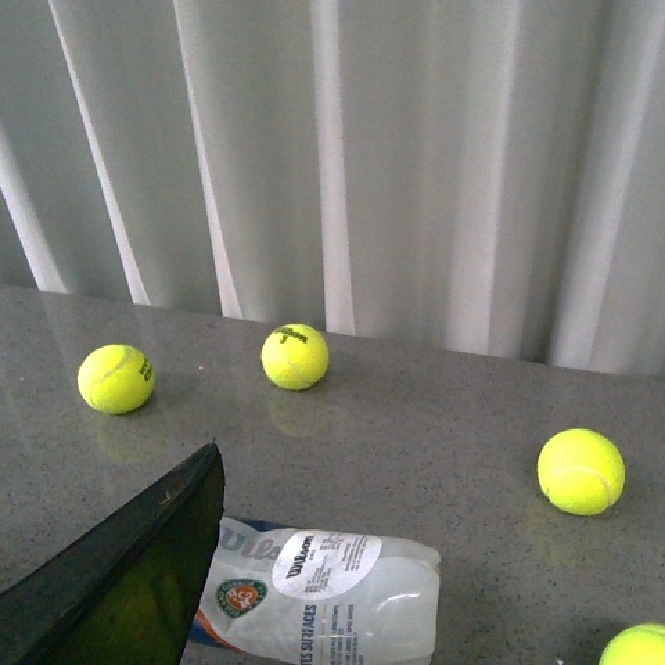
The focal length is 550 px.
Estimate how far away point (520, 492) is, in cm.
47.4
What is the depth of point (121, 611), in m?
0.071
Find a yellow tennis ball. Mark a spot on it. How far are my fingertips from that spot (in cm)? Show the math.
Where the fingertips would meet: at (443, 463), depth ~ 10.0 cm
Yellow tennis ball: at (295, 349), depth ~ 55.7 cm
Ahead = object depth - fingertip depth = 55.7 - 10.0 = 45.7 cm
Right of the fingertips ~ -11.3 cm
Down from the fingertips ~ -1.2 cm
Straight-line distance = sqrt(ahead**2 + right**2 + down**2) = sqrt(45.7**2 + (-11.3)**2 + (-1.2)**2) = 47.1 cm
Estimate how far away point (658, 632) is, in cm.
30.7
